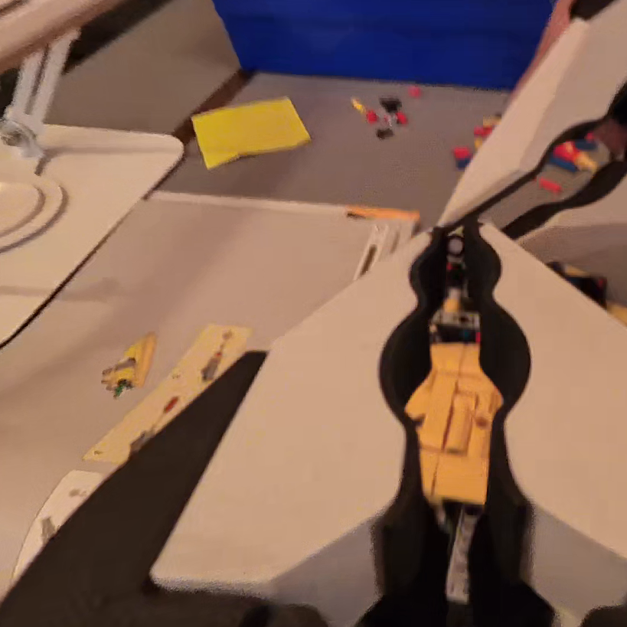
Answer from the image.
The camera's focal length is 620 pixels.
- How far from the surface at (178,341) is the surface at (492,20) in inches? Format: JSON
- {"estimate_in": 12.6}
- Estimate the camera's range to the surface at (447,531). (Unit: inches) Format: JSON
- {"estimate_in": 8.4}
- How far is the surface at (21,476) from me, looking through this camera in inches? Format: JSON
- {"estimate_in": 11.1}
